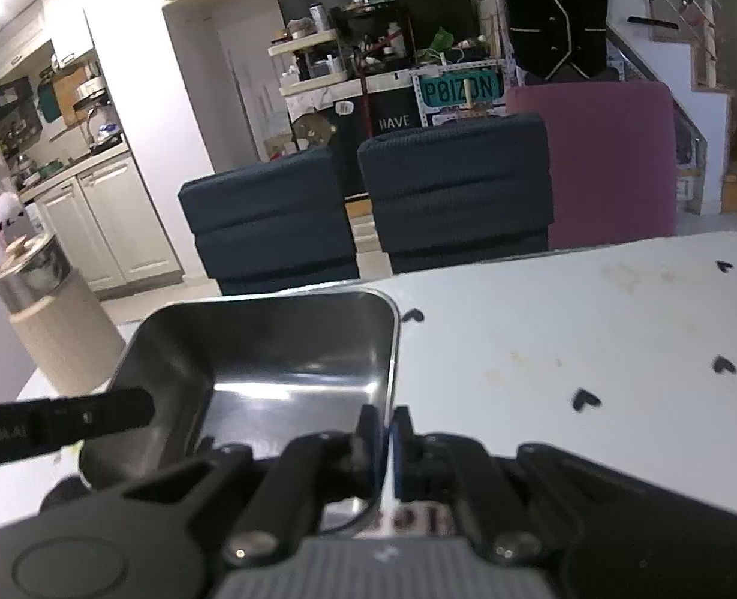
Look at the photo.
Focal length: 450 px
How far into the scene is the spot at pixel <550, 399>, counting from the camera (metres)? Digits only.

0.396

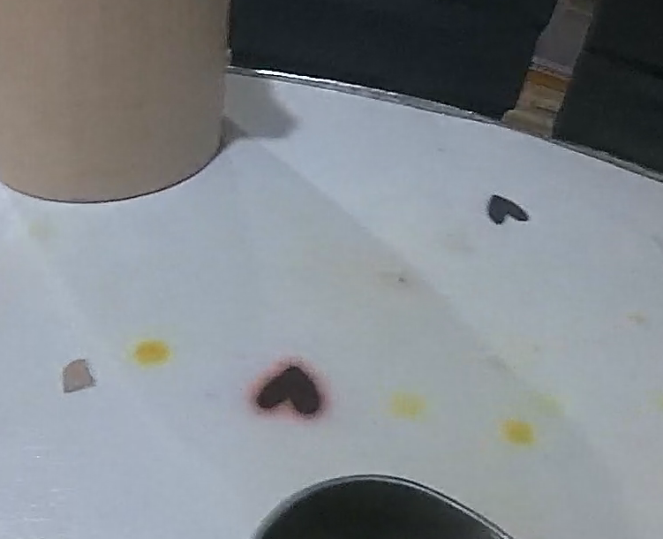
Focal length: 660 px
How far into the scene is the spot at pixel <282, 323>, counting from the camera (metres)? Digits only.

0.307

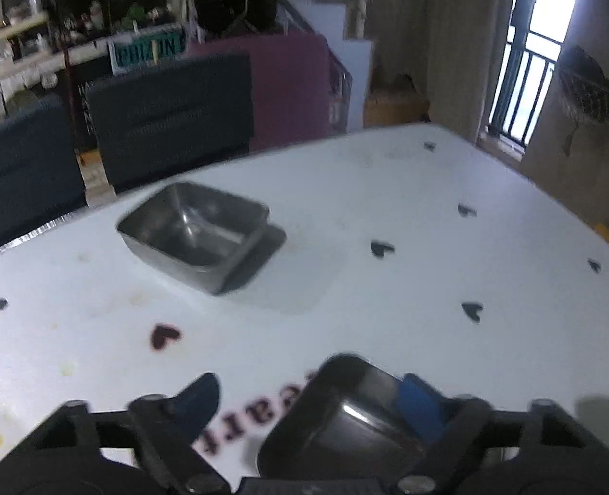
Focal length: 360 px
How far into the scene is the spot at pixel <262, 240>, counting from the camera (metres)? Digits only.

0.383

